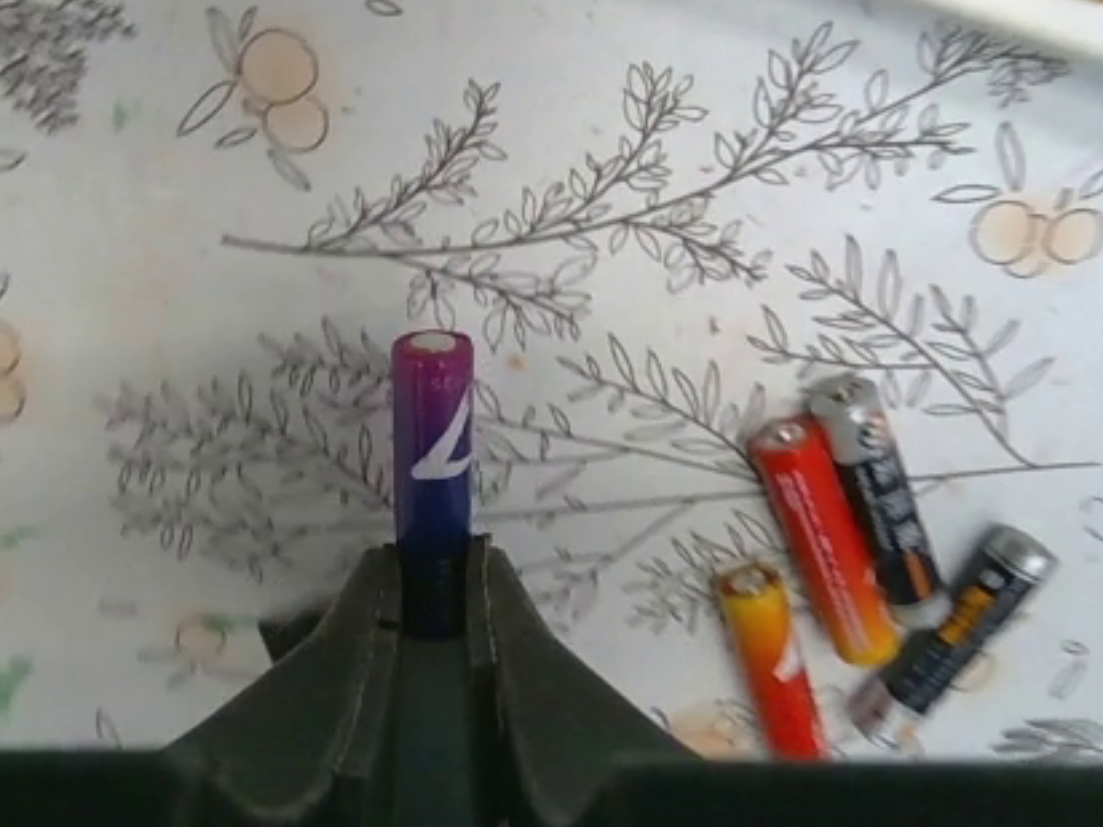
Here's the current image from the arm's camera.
required jaw opening for the blue-purple battery = 0.4 inches
the blue-purple battery size along longest axis = 1.6 inches
point-to-point distance the flower-printed table cover @ (52, 132)–the blue-purple battery @ (432, 359) = 2.5 inches
